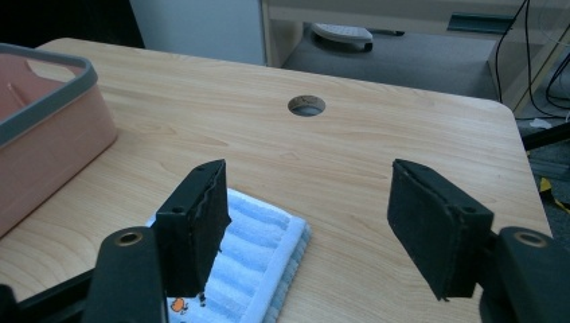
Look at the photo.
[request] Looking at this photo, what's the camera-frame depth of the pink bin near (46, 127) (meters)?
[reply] around 0.260 m
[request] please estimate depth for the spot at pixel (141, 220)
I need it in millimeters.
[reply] around 265 mm
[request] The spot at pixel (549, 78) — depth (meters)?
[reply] around 1.416 m
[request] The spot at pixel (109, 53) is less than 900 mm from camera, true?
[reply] yes
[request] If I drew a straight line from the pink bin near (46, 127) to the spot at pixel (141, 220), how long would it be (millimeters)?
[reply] around 119 mm
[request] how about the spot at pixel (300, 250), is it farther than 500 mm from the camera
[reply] no
